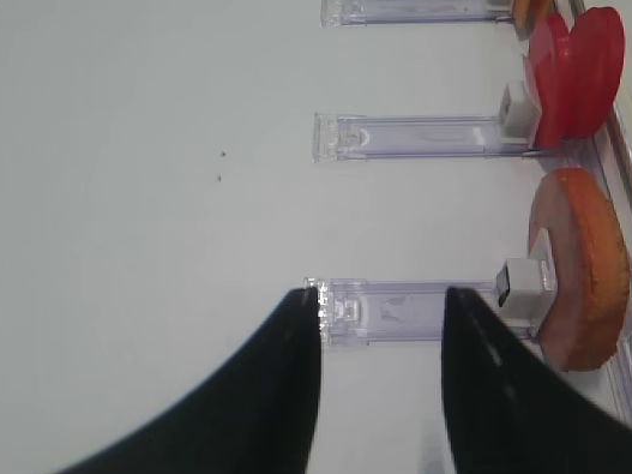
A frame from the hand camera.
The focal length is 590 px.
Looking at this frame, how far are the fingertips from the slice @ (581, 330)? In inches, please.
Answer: 6.2 inches
